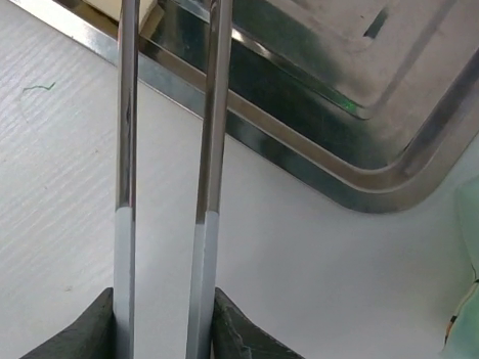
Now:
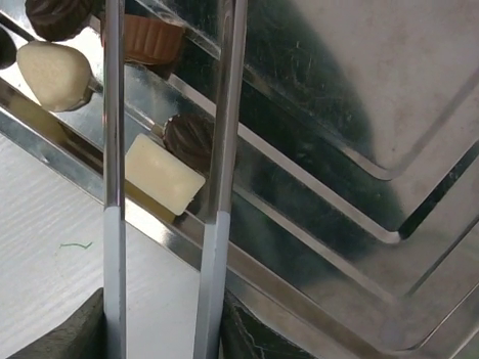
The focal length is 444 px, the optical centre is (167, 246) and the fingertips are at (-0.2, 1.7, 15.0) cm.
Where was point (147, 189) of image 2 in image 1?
[106, 9]
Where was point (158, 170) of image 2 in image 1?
out of view
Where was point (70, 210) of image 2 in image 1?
[32, 49]
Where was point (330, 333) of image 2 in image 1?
[313, 157]
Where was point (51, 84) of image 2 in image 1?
out of view
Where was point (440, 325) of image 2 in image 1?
[415, 137]
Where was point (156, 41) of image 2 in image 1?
out of view
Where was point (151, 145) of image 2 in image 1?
out of view
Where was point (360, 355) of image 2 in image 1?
[338, 172]
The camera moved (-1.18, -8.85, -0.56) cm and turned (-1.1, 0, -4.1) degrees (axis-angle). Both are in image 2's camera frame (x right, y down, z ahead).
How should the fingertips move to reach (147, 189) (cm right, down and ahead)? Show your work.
Match in image 1: (106, 9)
Lens distortion: small
With the camera's turn undone = (106, 9) rotated by (1.1, 0, 4.1) degrees = (123, -6)
Disparity in y = -6 − 189 = -195 px
Pixels from centre = -6 − 246 = -252 px
Depth = (focal length × move down − pixels from centre × move ahead) / disparity = (444 × (-8.85) − (-252) × (-0.56)) / (-195) = (-3929.4 − 141.12) / (-195) = -4070.52 / (-195) = 20.9 cm
Right of the camera = (x − centre x) × depth / focal length = (147 − 167) × 20.9 / 444 = -0.9 cm
Down from the camera = (y − centre y) × depth / focal length = (189 − 246) × 20.9 / 444 = -2.7 cm
Offset = (right, down, depth) − fingertips = (-0.9, -2.7, 20.9) − (-0.2, 1.7, 15.0) = (-0.7, -4.4, 5.9) cm
Between the fingers? no
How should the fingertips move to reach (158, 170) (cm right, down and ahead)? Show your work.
Match in image 1: out of view, so can't triangulate
Depth by eye ≈ 19.8 cm
Right of the camera = (x − centre x) × depth / focal length = (158 − 167) × 19.8 / 444 = -0.4 cm
Down from the camera = (y − centre y) × depth / focal length = (170 − 246) × 19.8 / 444 = -3.4 cm
Offset = (right, down, depth) − fingertips = (-0.4, -3.4, 19.8) − (-0.2, 1.7, 15.0) = (-0.2, -5.1, 4.8) cm
Between the fingers? no
